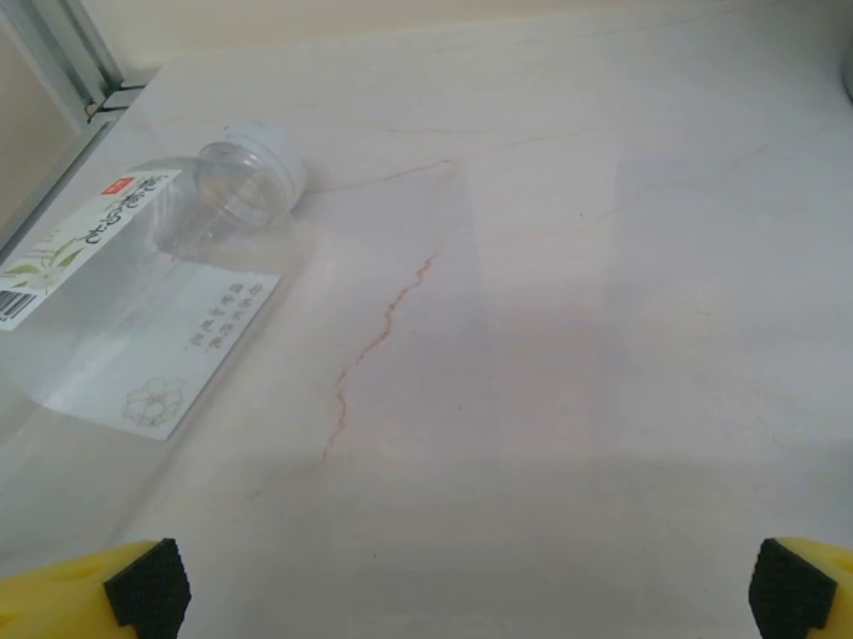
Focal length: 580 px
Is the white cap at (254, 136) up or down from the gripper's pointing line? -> up
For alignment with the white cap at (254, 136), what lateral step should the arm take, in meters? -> left 0.082
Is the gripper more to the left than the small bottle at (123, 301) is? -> No
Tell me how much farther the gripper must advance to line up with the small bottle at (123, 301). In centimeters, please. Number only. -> 15.4
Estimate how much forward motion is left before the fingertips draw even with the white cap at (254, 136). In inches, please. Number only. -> 6.9
